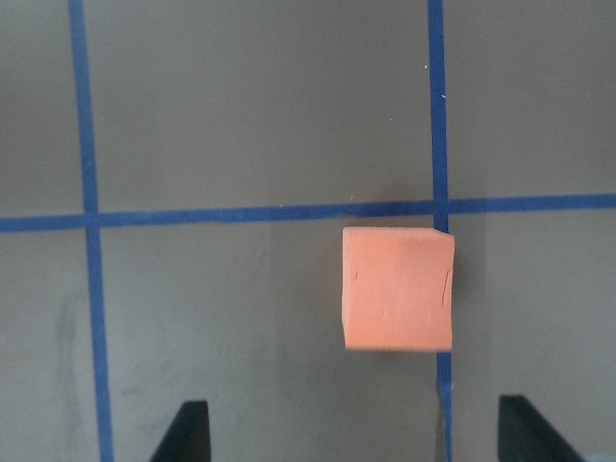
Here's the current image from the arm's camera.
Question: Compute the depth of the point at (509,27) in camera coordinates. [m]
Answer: 0.308

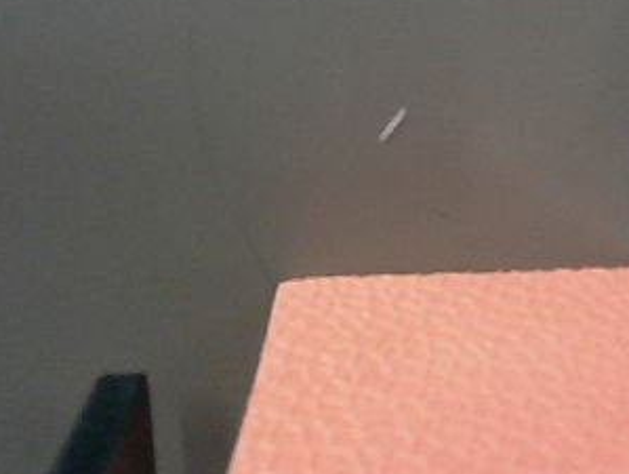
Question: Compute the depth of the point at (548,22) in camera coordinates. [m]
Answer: 0.142

